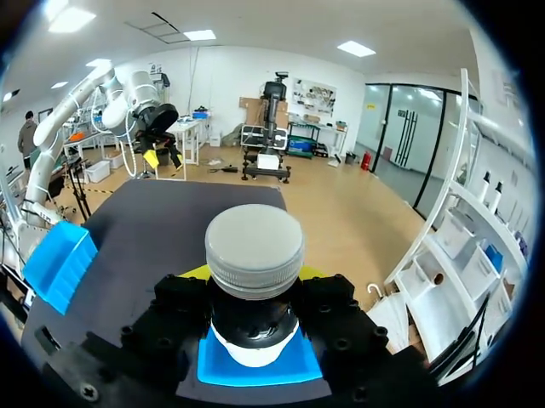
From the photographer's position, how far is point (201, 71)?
10.424ft

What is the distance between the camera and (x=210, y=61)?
3.074m

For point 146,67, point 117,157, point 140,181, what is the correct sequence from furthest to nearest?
point 146,67
point 117,157
point 140,181

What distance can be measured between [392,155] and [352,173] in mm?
1079

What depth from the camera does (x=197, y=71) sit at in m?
3.162

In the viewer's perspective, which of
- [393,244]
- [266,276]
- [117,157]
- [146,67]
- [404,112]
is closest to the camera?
[266,276]

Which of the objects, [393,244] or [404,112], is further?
[404,112]

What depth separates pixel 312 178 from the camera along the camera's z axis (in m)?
2.870

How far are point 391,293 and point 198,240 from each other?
1.469m

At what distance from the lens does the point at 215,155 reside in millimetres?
3221

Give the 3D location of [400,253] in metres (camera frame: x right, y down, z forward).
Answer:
(1.495, 0.595, 1.461)

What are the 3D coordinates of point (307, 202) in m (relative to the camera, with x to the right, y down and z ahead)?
(0.561, 0.046, 2.192)

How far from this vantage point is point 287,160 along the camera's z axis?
350.2cm

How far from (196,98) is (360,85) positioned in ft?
13.466

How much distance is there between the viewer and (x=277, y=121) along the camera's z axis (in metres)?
3.333

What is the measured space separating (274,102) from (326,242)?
1.818 meters

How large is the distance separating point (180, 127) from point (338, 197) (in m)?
2.319

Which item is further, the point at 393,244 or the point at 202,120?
the point at 202,120

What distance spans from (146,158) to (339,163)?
12.846 ft

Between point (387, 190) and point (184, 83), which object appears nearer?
point (387, 190)

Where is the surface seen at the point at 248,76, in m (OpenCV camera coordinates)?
(-0.320, -2.762, 3.349)

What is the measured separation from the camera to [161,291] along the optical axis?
0.218 feet

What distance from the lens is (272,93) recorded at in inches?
82.06
